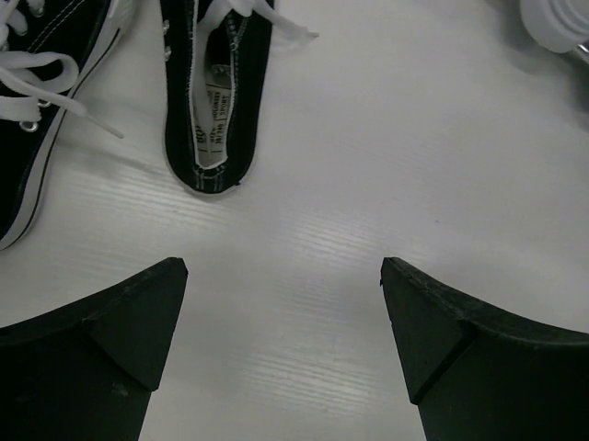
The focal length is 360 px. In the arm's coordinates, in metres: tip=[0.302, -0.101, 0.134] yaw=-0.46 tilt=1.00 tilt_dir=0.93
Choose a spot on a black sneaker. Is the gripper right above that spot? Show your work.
Black sneaker: pixel (53, 40)
Where the gripper would land: (245, 260)
Error right in the image ≈ -0.116 m
Error up in the image ≈ 0.128 m
Image right, in the arm's axes = (cos(yaw), sin(yaw)) = (cos(-0.46), sin(-0.46)) = (0.896, -0.444)
Image up, in the arm's axes = (-sin(yaw), cos(yaw)) = (0.444, 0.896)
Move = error right × image right + error up × image up = -0.116 × (0.896, -0.444) + 0.128 × (0.444, 0.896) = (-0.047, 0.166) m
New position = tip + move = (0.302, -0.101) + (-0.047, 0.166) = (0.255, 0.065) m
Distance to move = √((-0.047)² + 0.166²) = 0.173 m
Lined up (within 0.02 m)? 0.173 ≥ 0.02, so no
